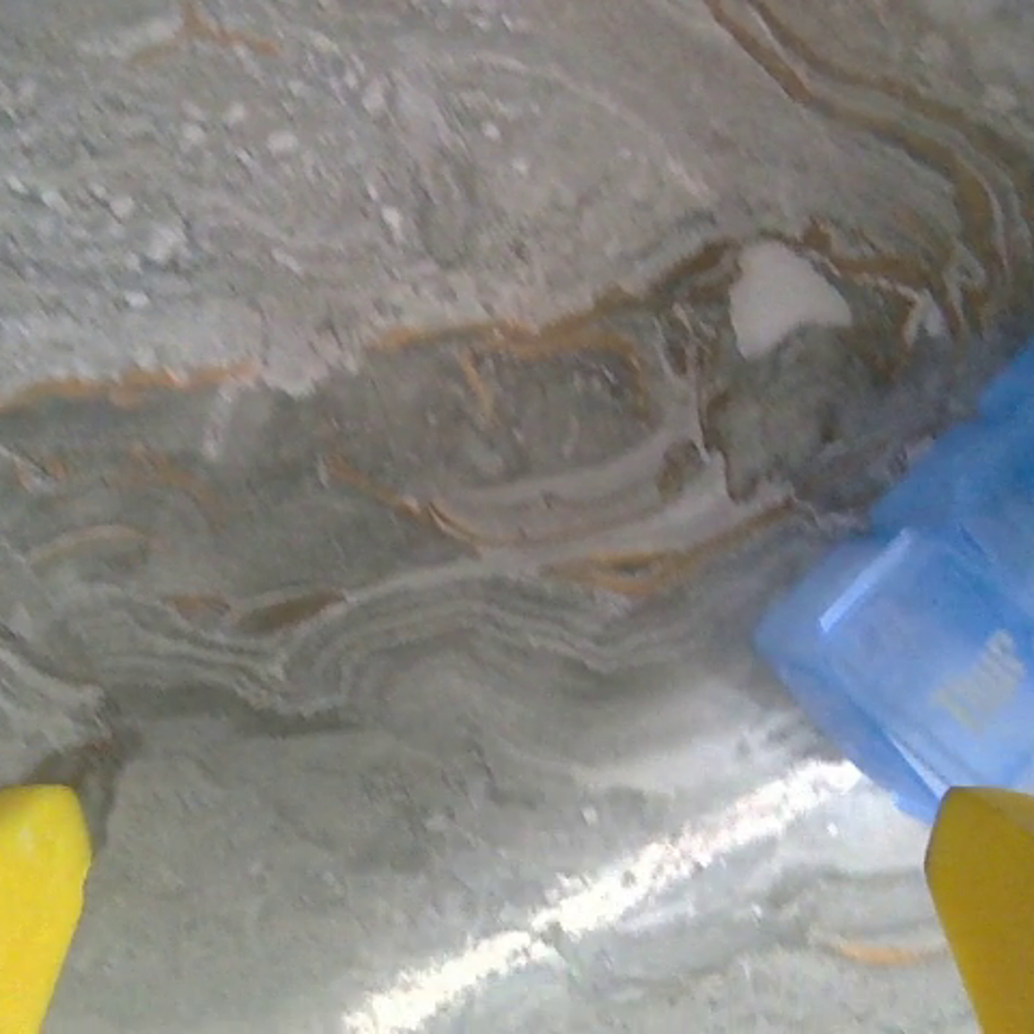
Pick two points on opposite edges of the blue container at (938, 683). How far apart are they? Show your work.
Real size: about 3.3 cm
Opposite edges: (879, 783), (1032, 619)
Size in pixels = sqrt((1032 - 879)^2 + (783 - 619)^2) = 224 px
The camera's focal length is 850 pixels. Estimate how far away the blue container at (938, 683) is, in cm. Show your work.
Depth = focal length * real size / size in pixels = 850 * 3.3 / 224 = 12.5 cm
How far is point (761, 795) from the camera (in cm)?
13.9
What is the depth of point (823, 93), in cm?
14.2
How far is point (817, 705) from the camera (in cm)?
12.8
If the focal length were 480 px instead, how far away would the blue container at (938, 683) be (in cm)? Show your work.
Depth = focal length * real size / size in pixels = 480 * 3.3 / 224 = 7.1 cm
